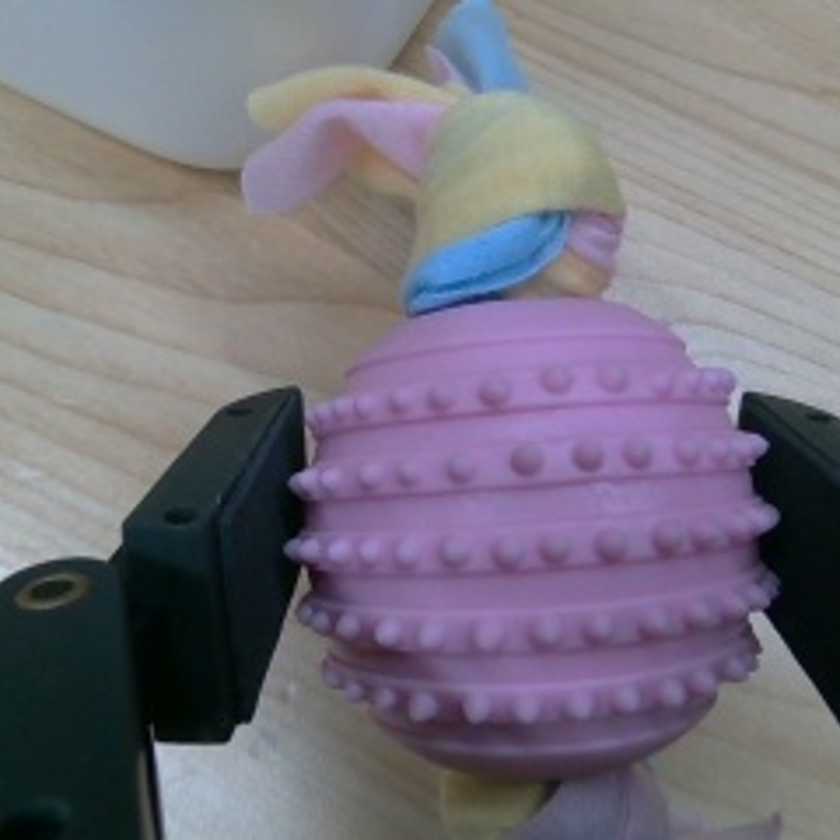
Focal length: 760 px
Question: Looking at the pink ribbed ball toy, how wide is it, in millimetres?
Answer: 50 mm

